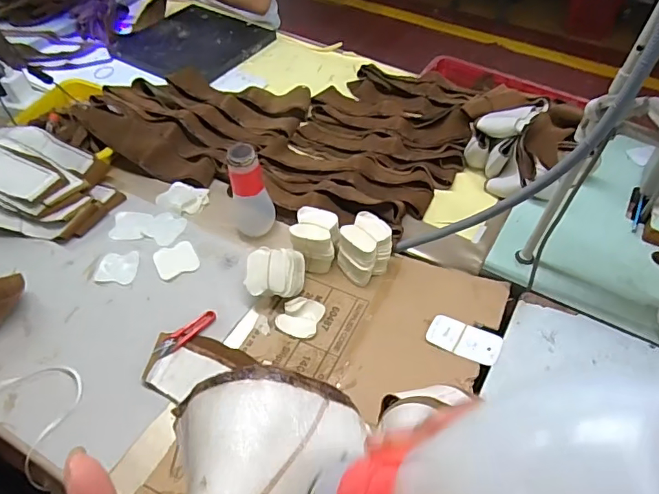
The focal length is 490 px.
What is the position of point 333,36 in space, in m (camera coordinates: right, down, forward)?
(0.026, -1.167, 2.711)

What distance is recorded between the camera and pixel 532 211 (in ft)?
2.740

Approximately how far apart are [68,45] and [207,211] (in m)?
0.711

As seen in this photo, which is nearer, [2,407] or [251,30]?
[2,407]

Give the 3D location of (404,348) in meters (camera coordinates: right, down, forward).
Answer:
(0.111, 0.149, 0.710)

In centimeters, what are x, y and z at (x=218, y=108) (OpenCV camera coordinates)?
(-22.9, -28.8, 103.6)

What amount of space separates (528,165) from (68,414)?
80.4cm

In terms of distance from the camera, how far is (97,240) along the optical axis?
86.8 centimetres

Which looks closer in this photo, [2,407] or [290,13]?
[2,407]

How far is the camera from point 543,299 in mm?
723

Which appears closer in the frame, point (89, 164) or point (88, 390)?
point (88, 390)

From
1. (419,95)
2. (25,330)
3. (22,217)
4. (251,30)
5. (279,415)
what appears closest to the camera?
(279,415)

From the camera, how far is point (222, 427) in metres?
0.248

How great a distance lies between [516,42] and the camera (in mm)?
2540

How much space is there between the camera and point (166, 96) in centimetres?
104.9

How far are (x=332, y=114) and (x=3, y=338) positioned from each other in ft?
2.295

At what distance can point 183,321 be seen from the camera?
771 mm

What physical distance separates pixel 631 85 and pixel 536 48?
2.278 m

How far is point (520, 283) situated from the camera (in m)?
0.742

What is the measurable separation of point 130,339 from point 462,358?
48.9 centimetres

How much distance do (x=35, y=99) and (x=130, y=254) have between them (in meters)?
0.514

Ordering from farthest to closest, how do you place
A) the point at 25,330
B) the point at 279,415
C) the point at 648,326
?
1. the point at 25,330
2. the point at 648,326
3. the point at 279,415

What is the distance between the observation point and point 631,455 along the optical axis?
56.4 cm
